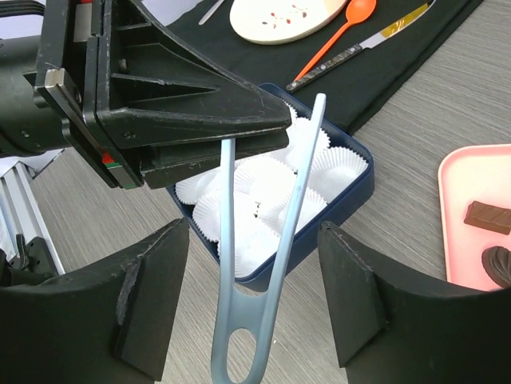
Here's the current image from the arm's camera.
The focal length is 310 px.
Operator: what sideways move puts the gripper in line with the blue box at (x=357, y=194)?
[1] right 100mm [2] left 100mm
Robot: 1
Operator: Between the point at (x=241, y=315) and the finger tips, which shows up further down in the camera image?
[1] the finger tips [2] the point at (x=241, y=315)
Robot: 2
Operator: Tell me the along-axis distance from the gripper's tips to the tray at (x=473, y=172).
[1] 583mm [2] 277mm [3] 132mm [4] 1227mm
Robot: 3
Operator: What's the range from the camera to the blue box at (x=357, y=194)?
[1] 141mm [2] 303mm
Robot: 2
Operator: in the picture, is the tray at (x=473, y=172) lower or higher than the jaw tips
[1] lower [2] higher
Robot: 2
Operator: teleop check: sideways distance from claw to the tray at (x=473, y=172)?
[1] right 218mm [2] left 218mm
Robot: 1
